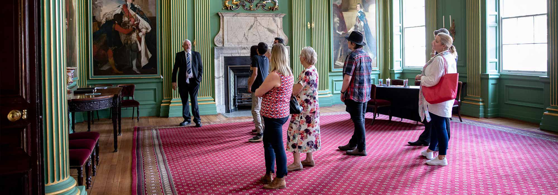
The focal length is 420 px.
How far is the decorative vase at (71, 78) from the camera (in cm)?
512.9
